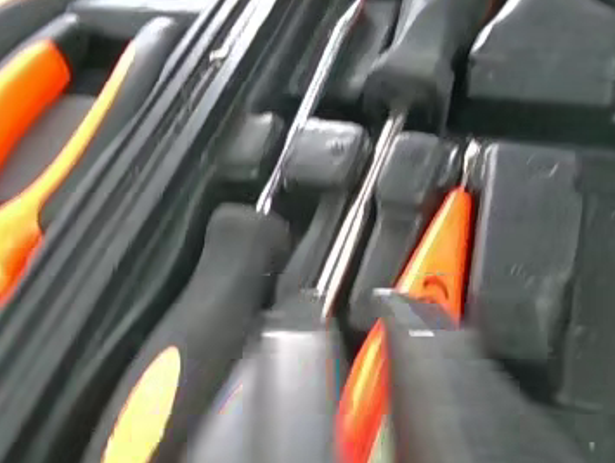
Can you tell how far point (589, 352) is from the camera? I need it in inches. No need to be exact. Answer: 5 in.
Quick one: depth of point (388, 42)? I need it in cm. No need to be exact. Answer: 20 cm.
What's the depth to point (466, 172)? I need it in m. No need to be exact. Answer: 0.15 m.
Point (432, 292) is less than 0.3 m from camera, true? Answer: Yes.
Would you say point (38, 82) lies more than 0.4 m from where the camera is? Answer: No.
